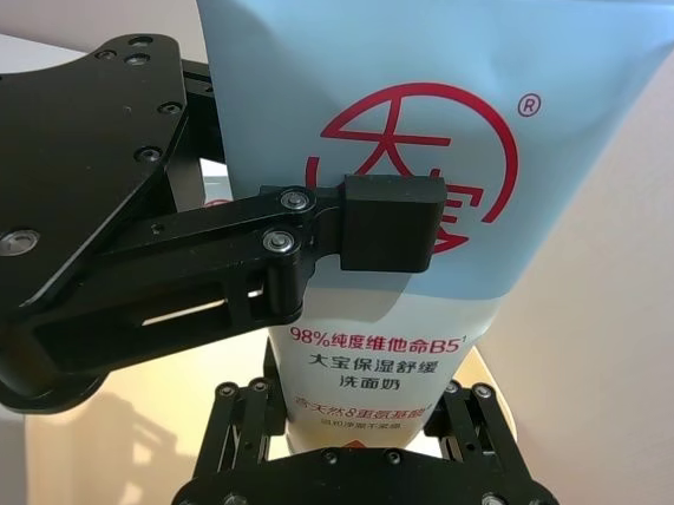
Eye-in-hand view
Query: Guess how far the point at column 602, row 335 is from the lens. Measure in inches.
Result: Roughly 13.1 in from the viewpoint.
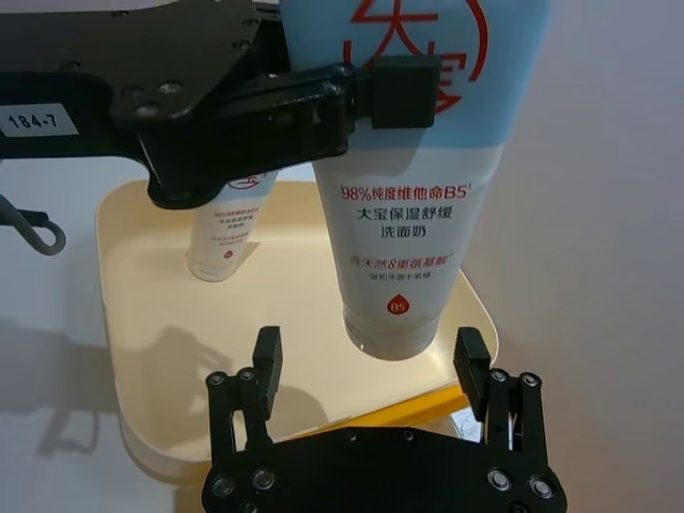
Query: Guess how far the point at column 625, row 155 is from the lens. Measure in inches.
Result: Roughly 12.6 in from the viewpoint.
